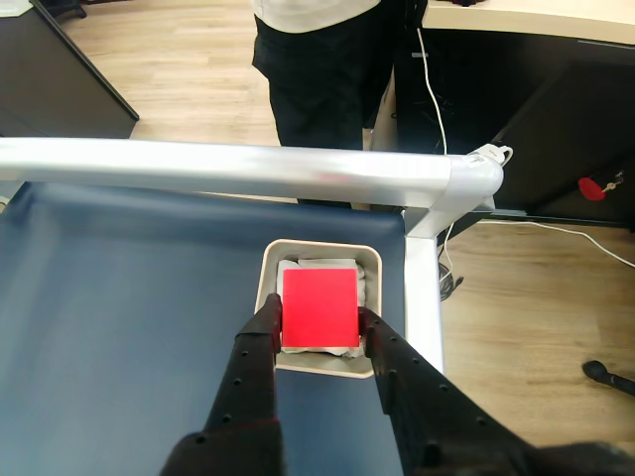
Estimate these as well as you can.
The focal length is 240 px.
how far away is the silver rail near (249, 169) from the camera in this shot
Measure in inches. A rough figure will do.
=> 7 in
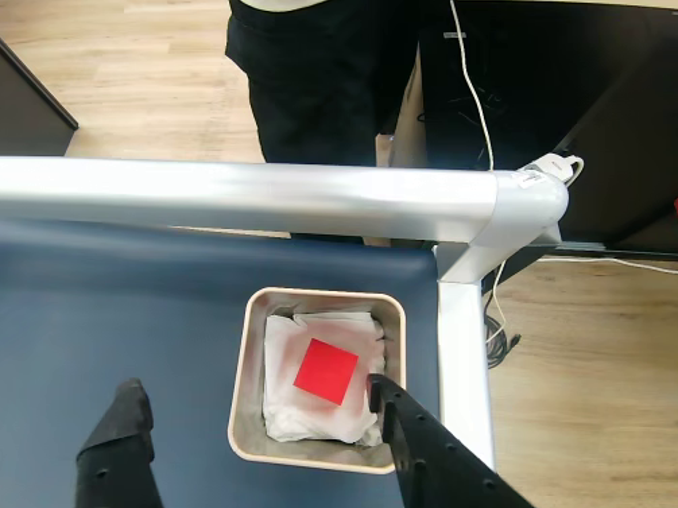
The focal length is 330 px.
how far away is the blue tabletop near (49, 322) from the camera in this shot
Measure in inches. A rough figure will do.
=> 9 in
